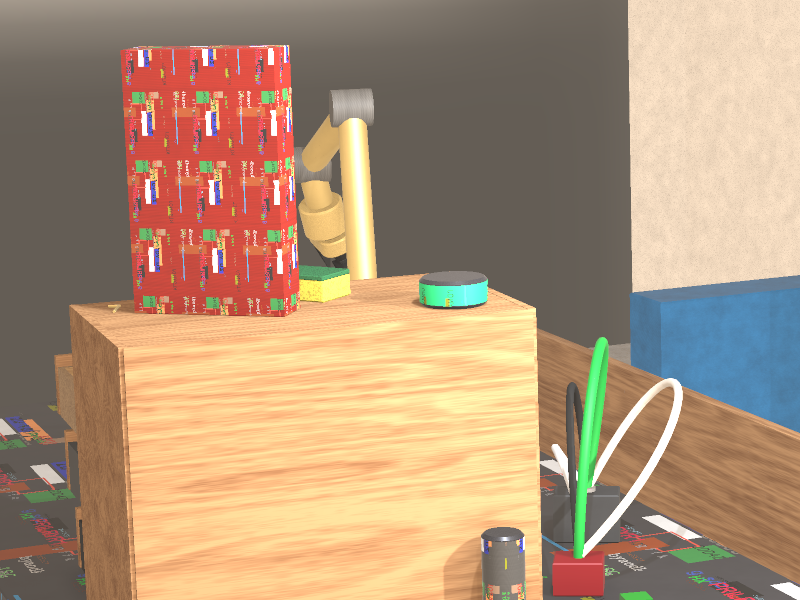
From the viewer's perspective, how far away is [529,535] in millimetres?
2888

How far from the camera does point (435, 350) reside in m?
2.809

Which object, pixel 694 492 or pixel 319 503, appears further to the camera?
pixel 694 492

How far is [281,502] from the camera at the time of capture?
2.777 m

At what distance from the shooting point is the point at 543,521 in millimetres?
3362

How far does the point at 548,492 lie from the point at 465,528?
2.218 feet

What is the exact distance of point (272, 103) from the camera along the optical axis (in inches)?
110.17

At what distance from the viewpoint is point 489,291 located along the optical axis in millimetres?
2970

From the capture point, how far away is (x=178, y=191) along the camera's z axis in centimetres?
285.5

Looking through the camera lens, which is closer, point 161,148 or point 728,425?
point 161,148

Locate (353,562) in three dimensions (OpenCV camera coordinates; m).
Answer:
(-0.056, 0.318, 2.819)

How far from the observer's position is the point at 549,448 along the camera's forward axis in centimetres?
396.5

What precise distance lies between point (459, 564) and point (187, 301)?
1.530ft

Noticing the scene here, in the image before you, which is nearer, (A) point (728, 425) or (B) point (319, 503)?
(B) point (319, 503)

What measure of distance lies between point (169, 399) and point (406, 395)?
0.292 m

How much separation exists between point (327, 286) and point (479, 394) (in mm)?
250

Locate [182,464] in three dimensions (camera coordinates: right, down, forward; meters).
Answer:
(-0.255, 0.193, 2.730)
